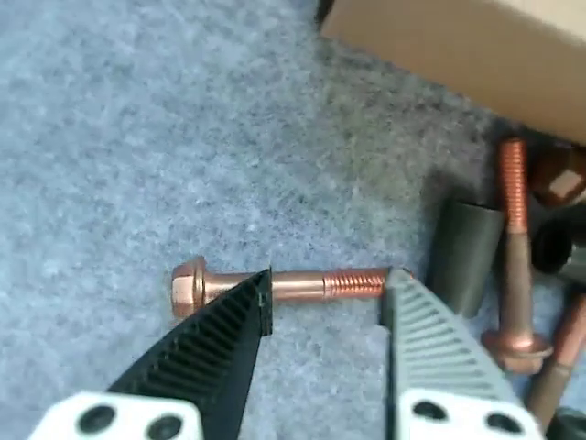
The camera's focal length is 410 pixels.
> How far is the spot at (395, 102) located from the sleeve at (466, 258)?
Approximately 51 mm.
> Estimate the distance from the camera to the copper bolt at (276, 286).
Approximately 126 mm.
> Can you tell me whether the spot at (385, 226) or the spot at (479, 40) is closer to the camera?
The spot at (479, 40).
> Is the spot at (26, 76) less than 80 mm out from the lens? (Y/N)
N.
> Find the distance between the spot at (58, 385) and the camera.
Approximately 130 mm.
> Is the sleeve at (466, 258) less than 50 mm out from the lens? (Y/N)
N.
